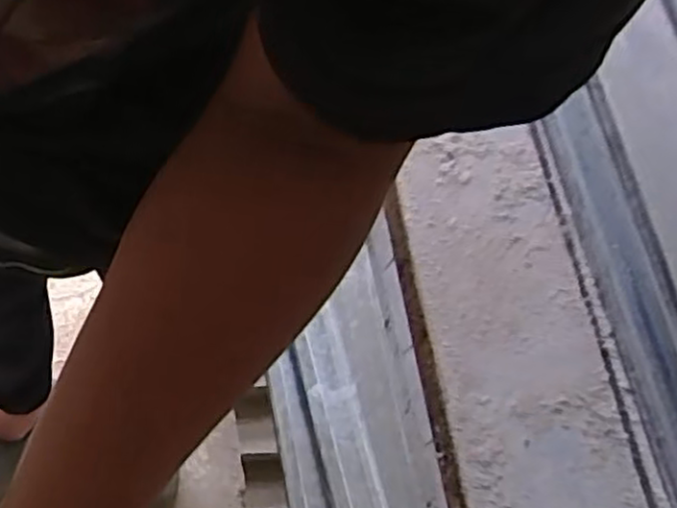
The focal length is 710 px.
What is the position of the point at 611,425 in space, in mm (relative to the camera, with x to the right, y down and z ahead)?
(234, 161, 717)

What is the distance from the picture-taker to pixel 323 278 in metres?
0.301

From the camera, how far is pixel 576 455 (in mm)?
692

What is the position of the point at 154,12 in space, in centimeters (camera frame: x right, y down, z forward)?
(-7.6, -9.7, 29.5)

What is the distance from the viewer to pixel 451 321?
728 mm

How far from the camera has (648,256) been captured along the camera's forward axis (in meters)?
0.804

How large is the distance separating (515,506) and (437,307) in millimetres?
189

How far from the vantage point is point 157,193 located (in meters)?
0.306

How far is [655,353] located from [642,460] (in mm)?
110

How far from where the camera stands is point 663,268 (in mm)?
806

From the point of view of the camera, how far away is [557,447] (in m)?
0.691

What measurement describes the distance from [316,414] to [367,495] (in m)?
0.086

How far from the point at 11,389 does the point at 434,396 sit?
0.660 metres

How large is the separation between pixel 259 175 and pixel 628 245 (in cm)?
60.8

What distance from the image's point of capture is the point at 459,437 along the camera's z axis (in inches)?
26.31

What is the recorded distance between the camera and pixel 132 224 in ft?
1.017

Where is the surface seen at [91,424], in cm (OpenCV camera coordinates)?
(-9.6, 6.7, 26.2)

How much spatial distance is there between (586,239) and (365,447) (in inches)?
12.28
